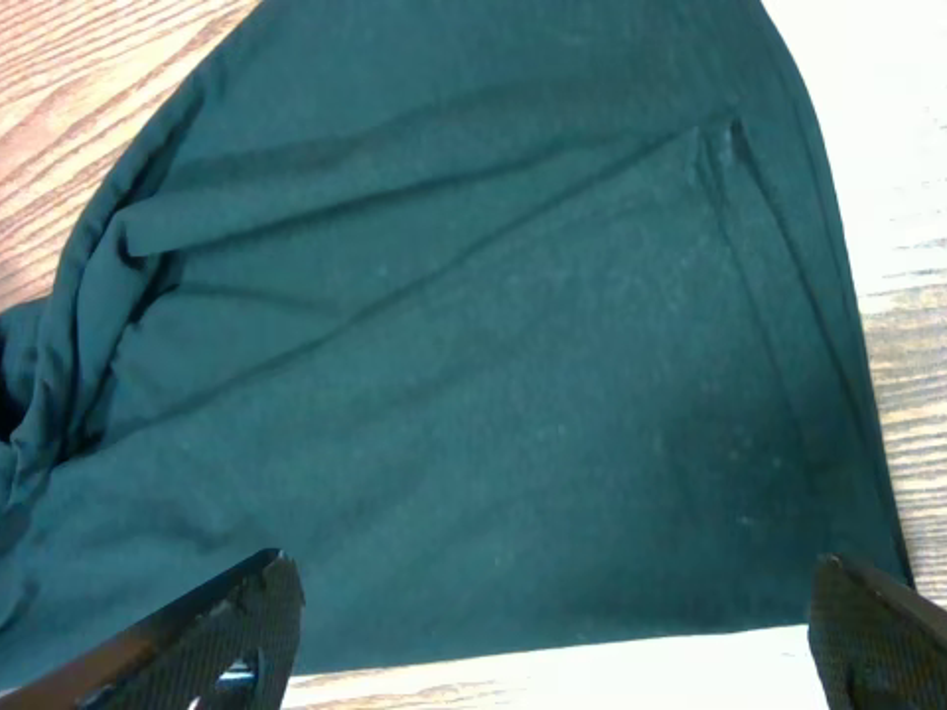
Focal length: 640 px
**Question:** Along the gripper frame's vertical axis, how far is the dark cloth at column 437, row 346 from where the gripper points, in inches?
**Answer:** 1.3 inches down

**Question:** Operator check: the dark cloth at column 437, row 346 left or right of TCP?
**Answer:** Left

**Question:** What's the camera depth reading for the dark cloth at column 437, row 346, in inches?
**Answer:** 10.1 inches

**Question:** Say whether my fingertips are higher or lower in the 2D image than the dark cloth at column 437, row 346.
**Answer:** Lower

